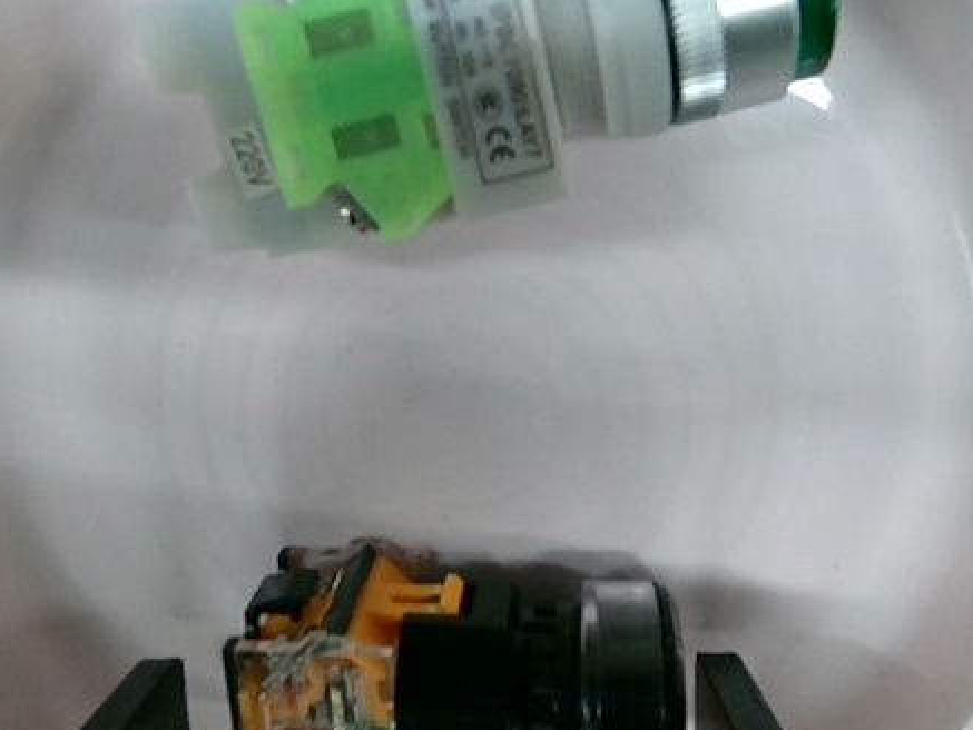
What 3D move, in the hand's own frame, puts the fingertips on the plate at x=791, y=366? Roughly is fine.
Your fingertips get to the plate if you move the hand 6 cm right, 6 cm up and 2 cm back.
